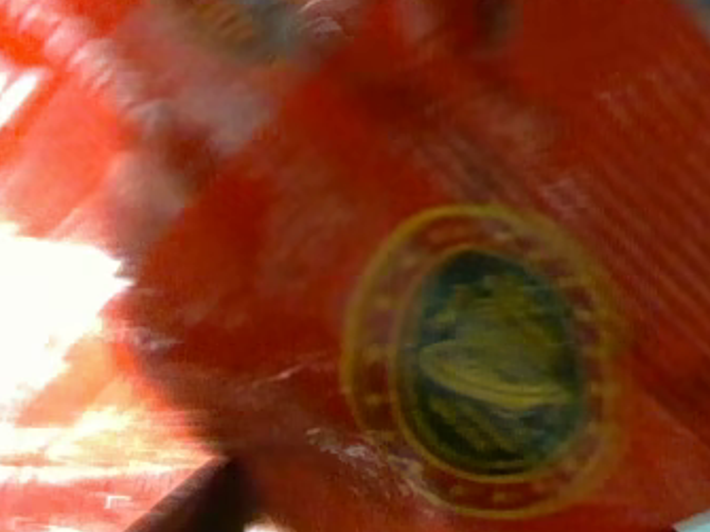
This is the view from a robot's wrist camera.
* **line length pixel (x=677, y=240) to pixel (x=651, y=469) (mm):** 24
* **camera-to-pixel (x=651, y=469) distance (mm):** 71
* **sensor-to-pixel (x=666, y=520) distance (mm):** 72
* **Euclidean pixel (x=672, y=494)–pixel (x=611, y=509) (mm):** 7
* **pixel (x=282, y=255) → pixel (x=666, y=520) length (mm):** 50
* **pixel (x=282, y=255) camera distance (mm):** 77
